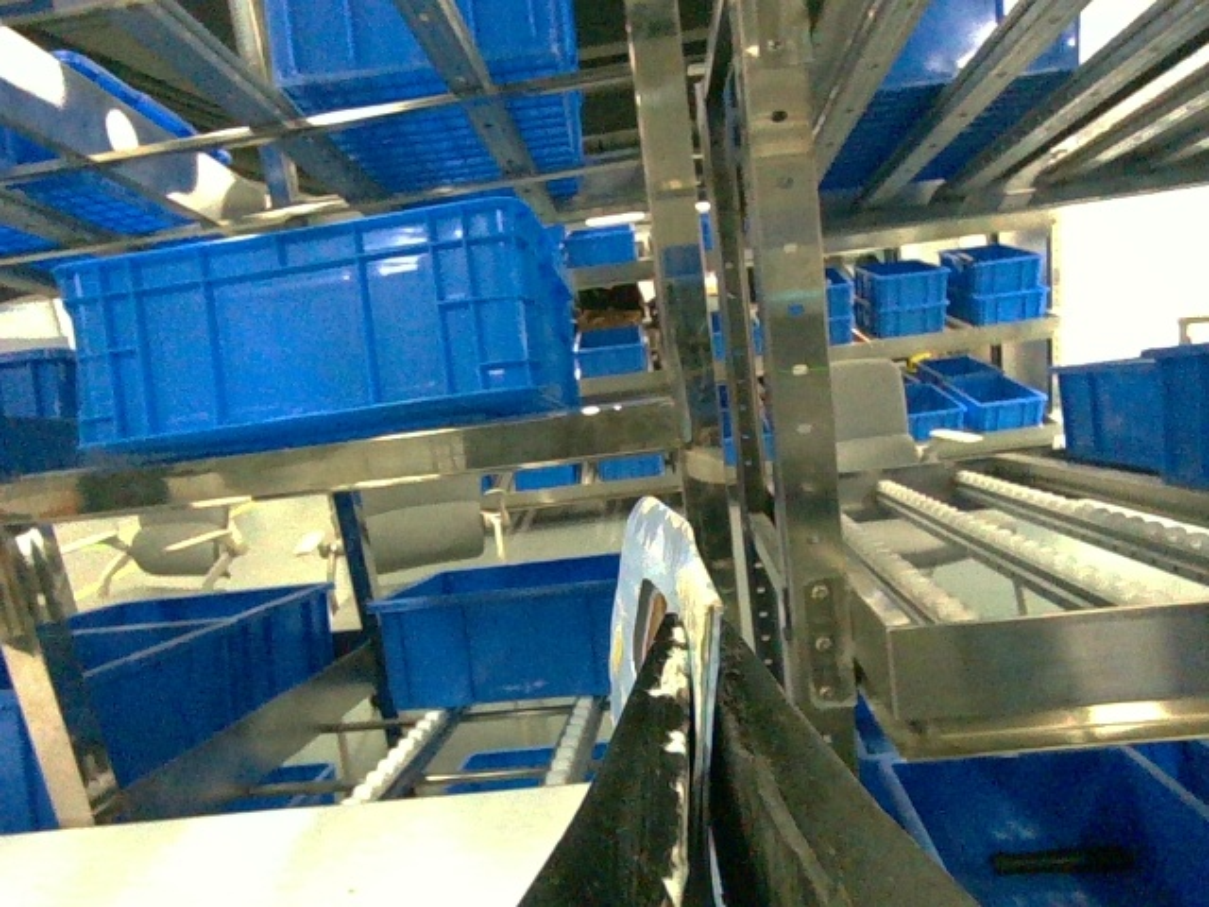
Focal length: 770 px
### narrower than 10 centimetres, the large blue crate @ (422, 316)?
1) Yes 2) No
2

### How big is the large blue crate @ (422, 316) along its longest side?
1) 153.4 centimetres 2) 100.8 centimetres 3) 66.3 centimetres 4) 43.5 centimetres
4

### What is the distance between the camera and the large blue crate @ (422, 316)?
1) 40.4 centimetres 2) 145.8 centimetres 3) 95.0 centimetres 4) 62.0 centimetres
4

